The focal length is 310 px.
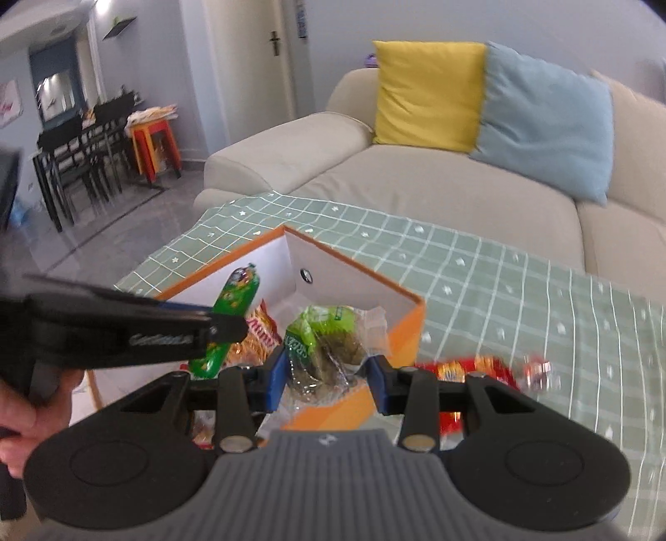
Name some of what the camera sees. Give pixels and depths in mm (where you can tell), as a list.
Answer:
- green raisin bag (329, 346): 131 mm
- small wrapped sweet (537, 371): 282 mm
- green checked tablecloth (520, 300): 410 mm
- red snack pack (470, 368)
- red stool (145, 152): 1978 mm

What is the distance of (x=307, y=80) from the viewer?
2.40 m

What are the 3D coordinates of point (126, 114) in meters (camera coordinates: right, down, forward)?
(-1.788, -1.469, 2.045)

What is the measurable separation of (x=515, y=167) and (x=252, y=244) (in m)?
0.76

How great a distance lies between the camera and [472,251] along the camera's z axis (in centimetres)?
51.1

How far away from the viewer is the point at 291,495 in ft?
0.14

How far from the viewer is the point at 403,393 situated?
9.4cm

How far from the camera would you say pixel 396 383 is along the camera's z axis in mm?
99

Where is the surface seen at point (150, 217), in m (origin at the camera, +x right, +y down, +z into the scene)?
(-1.149, -0.404, 1.753)

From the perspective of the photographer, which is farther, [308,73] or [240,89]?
[308,73]

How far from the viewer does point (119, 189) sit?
2.31 meters

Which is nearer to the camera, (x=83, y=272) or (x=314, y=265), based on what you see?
(x=314, y=265)

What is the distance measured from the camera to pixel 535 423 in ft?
0.18

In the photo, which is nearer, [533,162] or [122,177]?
[533,162]

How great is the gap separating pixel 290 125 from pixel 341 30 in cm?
67.2

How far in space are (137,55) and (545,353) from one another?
328.9 centimetres

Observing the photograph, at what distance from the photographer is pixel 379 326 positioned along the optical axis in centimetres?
13.6

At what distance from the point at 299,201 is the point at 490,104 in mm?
644
